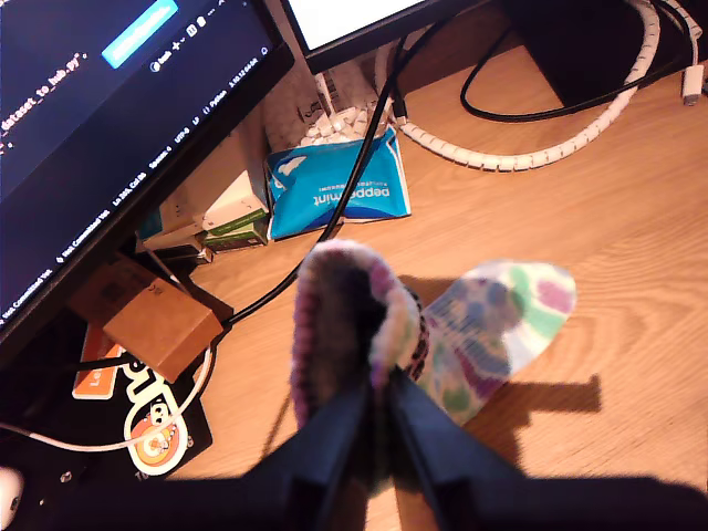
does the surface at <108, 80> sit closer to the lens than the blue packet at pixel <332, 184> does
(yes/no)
yes
